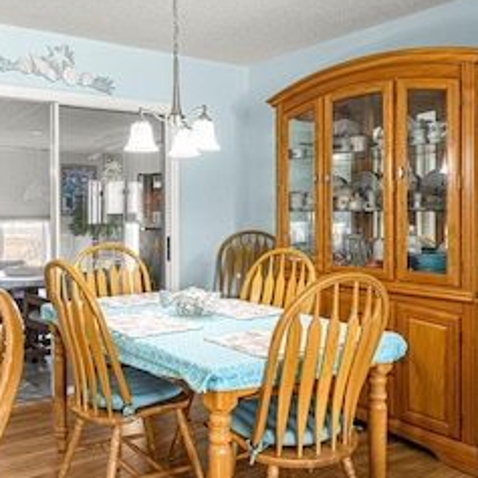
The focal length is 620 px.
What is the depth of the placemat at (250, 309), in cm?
304.7
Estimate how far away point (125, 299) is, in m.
3.322
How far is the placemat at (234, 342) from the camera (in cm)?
236.7
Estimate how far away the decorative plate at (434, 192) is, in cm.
317.8
